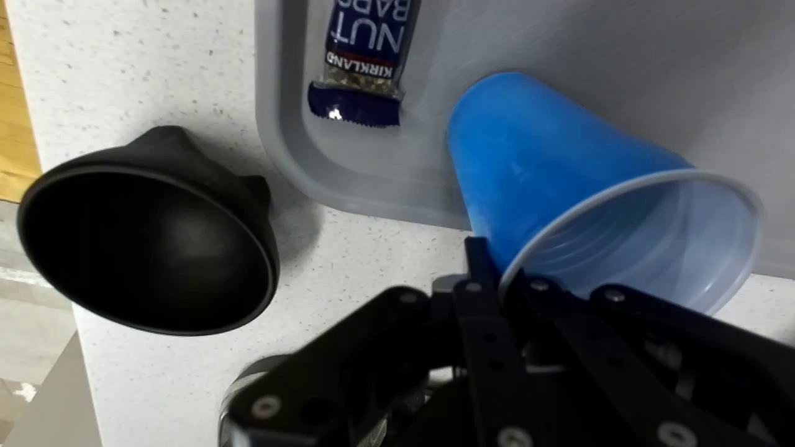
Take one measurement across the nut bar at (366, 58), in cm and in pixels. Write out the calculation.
Physical span ≈ 3.6 cm
Edges: (325, 51), (404, 65)
Apparent span = sqrt((404 - 325)^2 + (65 - 51)^2) = 80 px
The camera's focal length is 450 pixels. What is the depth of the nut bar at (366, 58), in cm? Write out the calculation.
Depth = focal length * physical span / apparent span = 450 * 3.6 / 80 = 20.2 cm
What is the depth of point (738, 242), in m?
0.156
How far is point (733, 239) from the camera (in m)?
0.157
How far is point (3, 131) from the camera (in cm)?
122.0
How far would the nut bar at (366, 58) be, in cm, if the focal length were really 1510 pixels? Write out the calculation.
Depth = focal length * physical span / apparent span = 1510 * 3.6 / 80 = 68.0 cm
